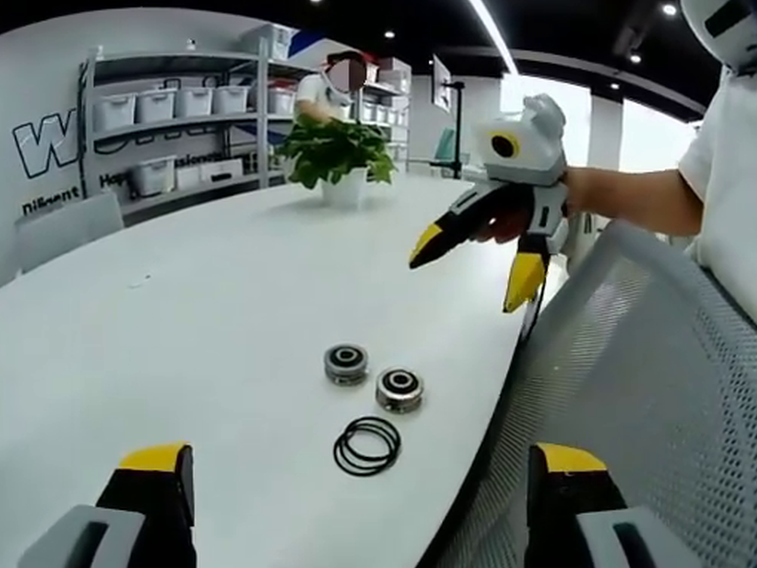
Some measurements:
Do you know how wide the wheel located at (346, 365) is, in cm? 4.1 centimeters
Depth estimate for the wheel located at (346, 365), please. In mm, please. 287 millimeters
